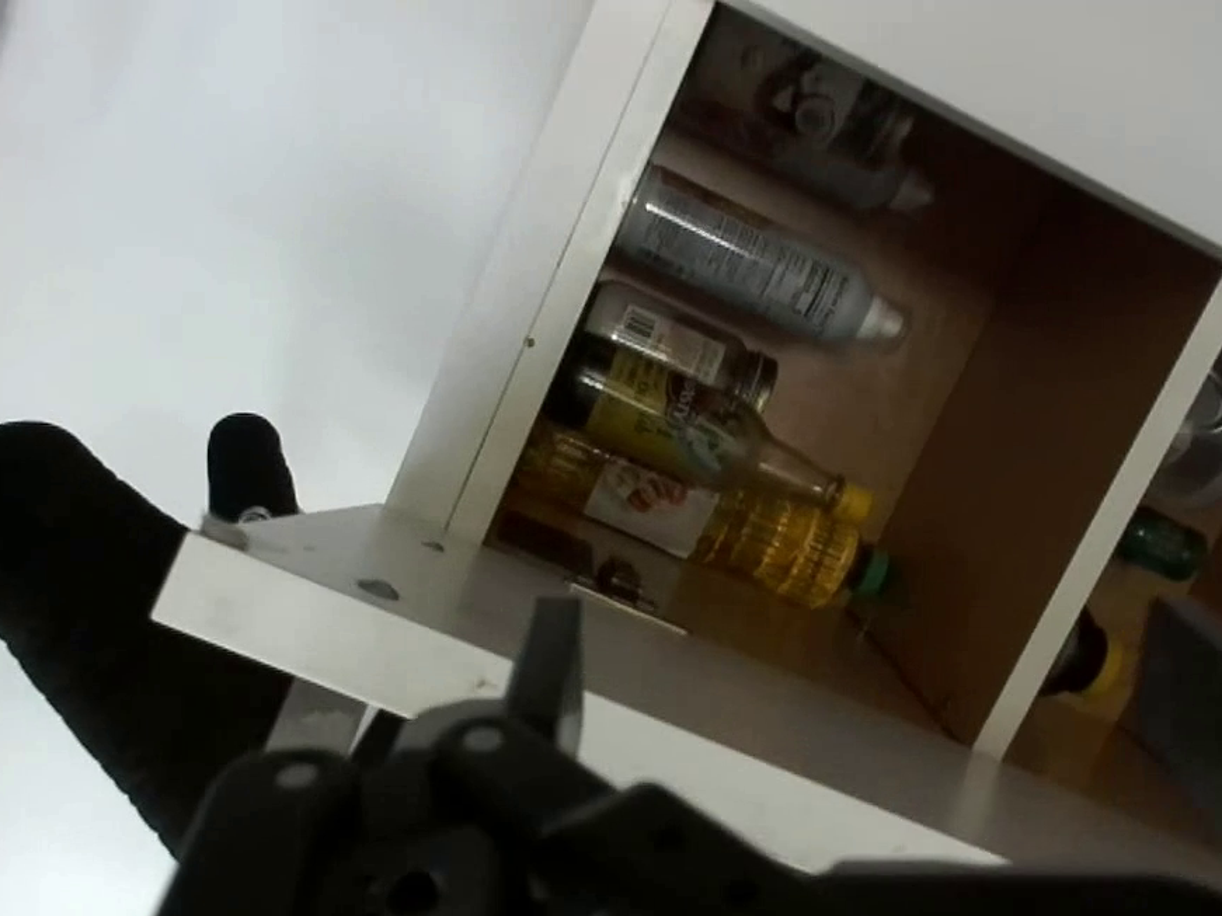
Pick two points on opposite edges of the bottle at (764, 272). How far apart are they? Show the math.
Physical size ≈ 5.1 cm
Edge pixels: (747, 309), (783, 232)
Size in pixels = √((783 − 747)² + (309 − 232)²) = 85 px
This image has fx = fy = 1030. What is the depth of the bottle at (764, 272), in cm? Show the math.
Depth = focal length × physical size ÷ size in pixels = 1030 × 5.1 ÷ 85 = 61.8 cm
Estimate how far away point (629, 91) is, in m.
0.468
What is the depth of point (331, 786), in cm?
10.5
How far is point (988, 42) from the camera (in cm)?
45.6
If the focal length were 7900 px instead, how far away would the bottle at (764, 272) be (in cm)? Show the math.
Depth = focal length × physical size ÷ size in pixels = 7900 × 5.1 ÷ 85 = 474.0 cm
